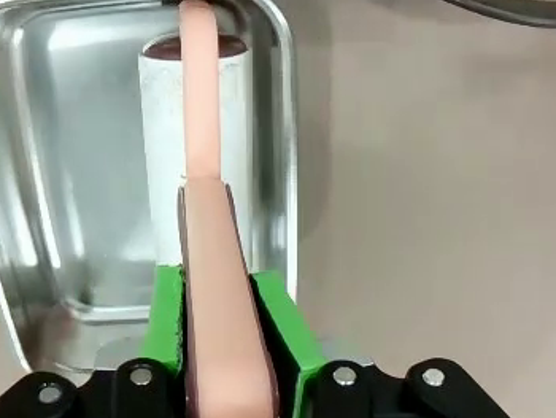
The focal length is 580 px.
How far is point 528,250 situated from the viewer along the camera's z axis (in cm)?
31.8

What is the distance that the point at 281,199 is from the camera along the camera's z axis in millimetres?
223

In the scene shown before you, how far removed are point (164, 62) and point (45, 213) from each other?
0.117 metres

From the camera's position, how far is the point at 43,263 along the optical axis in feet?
0.884

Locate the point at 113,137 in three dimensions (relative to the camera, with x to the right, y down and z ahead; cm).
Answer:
(-7.5, -3.2, 25.6)

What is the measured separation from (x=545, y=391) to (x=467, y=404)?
1.115ft

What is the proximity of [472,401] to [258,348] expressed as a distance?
4.5 cm

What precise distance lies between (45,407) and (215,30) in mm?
126

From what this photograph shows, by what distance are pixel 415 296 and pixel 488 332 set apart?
65 mm

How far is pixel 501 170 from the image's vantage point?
0.955ft

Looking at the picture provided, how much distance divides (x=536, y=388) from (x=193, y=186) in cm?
32.7

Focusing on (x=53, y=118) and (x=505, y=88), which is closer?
(x=53, y=118)

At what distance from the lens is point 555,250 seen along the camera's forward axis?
321 millimetres

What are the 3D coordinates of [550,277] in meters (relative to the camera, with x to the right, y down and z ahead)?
(0.169, 0.044, 0.330)

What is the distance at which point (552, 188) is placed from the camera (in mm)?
301

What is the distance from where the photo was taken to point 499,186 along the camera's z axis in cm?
29.5

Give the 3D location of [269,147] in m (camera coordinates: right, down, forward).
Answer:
(-0.003, -0.025, 0.232)

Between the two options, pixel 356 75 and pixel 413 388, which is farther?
pixel 356 75

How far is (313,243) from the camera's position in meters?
0.295

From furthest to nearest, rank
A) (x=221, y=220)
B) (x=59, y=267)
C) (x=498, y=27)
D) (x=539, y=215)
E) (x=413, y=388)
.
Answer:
(x=539, y=215)
(x=59, y=267)
(x=498, y=27)
(x=221, y=220)
(x=413, y=388)

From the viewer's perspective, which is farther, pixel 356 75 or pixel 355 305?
pixel 355 305

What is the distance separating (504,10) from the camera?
21.4 cm

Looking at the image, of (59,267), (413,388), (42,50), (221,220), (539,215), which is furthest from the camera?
(539,215)
